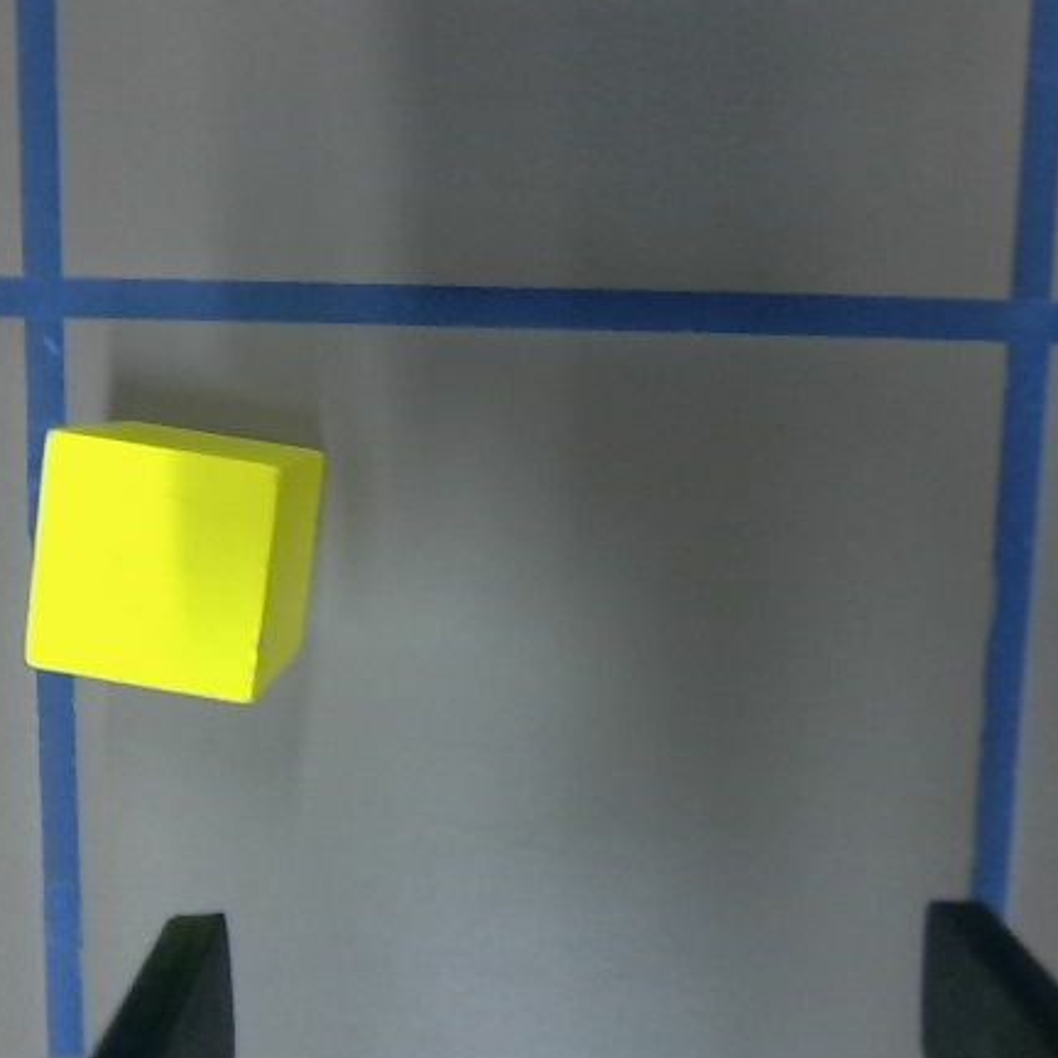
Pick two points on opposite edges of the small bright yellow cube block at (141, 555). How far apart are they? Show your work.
True size ≈ 6.2 cm
Endpoints: (35, 540), (307, 579)
Apparent size = √((307 − 35)² + (579 − 540)²) = 275 px
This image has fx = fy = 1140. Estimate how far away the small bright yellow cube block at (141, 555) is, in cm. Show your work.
Distance = focal length × true size ÷ apparent size = 1140 × 6.2 ÷ 275 = 25.7 cm
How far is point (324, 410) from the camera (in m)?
0.281
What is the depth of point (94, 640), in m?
0.240
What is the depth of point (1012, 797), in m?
0.285
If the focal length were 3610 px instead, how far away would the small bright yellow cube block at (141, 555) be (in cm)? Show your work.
Distance = focal length × true size ÷ apparent size = 3610 × 6.2 ÷ 275 = 81.4 cm
